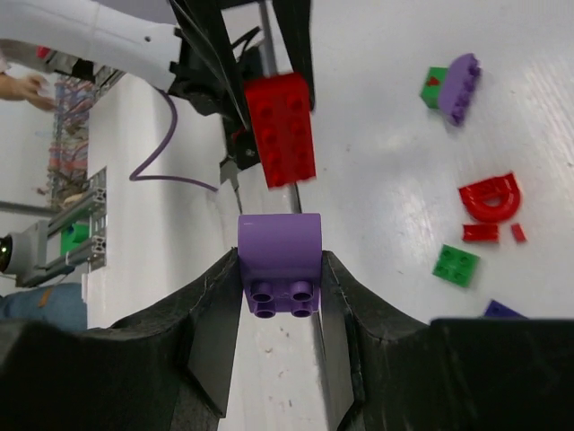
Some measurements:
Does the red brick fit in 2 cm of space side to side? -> nope
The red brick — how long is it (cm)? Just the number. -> 6.1
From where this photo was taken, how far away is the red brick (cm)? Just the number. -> 19.0
